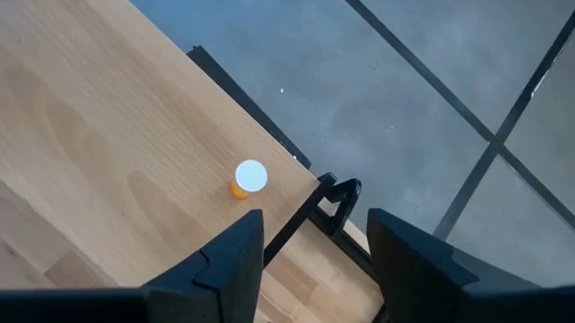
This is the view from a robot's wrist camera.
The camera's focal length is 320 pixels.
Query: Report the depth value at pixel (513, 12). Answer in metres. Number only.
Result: 2.16
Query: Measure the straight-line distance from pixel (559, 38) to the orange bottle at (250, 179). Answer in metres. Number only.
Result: 2.91
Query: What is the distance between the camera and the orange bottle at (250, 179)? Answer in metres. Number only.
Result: 0.26
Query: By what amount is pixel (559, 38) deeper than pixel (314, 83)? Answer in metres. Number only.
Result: 0.68
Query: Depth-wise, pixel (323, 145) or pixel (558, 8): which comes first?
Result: pixel (323, 145)
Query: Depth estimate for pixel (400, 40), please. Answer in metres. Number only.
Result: 1.79
